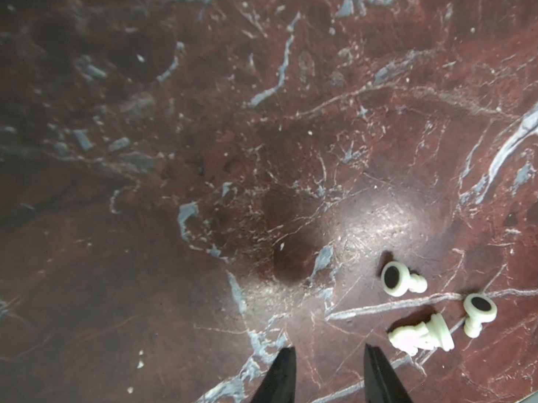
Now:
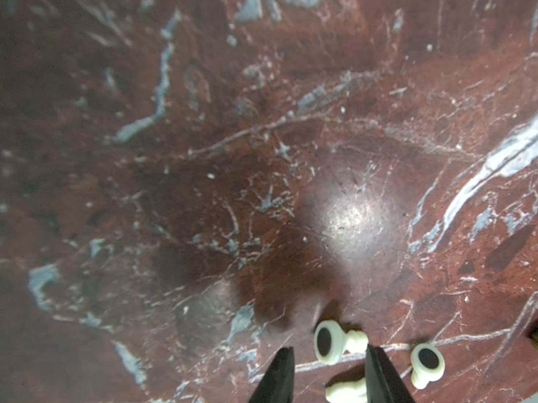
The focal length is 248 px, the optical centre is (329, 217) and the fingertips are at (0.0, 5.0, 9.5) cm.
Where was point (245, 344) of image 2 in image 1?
[324, 282]
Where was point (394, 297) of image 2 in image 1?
[447, 245]
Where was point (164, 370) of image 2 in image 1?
[260, 302]
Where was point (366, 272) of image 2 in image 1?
[424, 219]
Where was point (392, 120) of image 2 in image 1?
[445, 88]
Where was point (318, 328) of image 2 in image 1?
[385, 269]
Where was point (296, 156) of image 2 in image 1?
[372, 117]
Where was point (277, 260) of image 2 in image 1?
[354, 205]
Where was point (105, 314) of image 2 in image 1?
[224, 246]
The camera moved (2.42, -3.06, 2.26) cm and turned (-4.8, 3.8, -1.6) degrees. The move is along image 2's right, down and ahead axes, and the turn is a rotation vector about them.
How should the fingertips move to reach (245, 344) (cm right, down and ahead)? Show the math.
Same point in image 1: (324, 282)
Lens distortion: small
With the camera's turn undone = (324, 282) rotated by (4.8, -3.8, 1.6) degrees = (306, 260)
Shift in y = 260 - 344 = -84 px
Pixels from centre = 260 - 217 = 43 px
Depth = (focal length * move down - pixels from centre * move ahead) / shift = (248 * (-3.06) - 43 * 2.26) / (-84) = (-758.88 - 97.18) / (-84) = -856.06 / (-84) = 10.2 cm
Right of the camera ≈ -3.4 cm
Down from the camera ≈ 4.9 cm
From the fingertips = (right, down, depth) - fingertips = (-3.4, 4.9, 10.2) - (0.0, 5.0, 9.5) = (-3.4, -0.1, 0.7) cm
Would the fingertips close on that exact spot? maybe
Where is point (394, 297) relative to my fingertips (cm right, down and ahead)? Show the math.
Same point in image 1: (447, 245)
Lens distortion: small
With the camera's turn undone = (447, 245) rotated by (4.8, -3.8, 1.6) degrees = (426, 227)
Shift in y = 227 - 297 = -70 px
Pixels from centre = 227 - 217 = 10 px
Depth = (focal length * move down - pixels from centre * move ahead) / shift = (248 * (-3.06) - 10 * 2.26) / (-70) = (-758.88 - 22.6) / (-70) = -781.48 / (-70) = 11.2 cm
Right of the camera ≈ 2.9 cm
Down from the camera ≈ 3.4 cm
From the fingertips = (right, down, depth) - fingertips = (2.9, 3.4, 11.2) - (0.0, 5.0, 9.5) = (2.9, -1.6, 1.7) cm
Would the fingertips close on that exact spot? no
